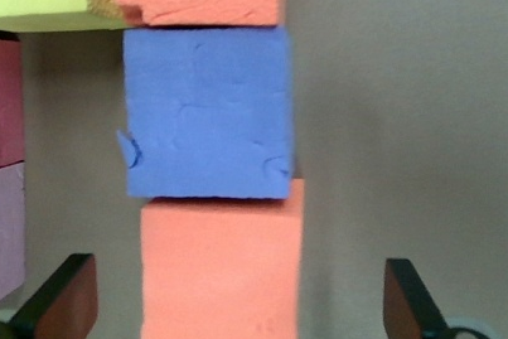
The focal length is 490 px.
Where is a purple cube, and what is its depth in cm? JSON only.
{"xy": [206, 112], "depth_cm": 17.4}
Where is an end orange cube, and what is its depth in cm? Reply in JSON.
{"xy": [222, 295], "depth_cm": 17.6}
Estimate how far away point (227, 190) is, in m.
0.174
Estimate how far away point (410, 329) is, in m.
0.122
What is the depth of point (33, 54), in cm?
23.8
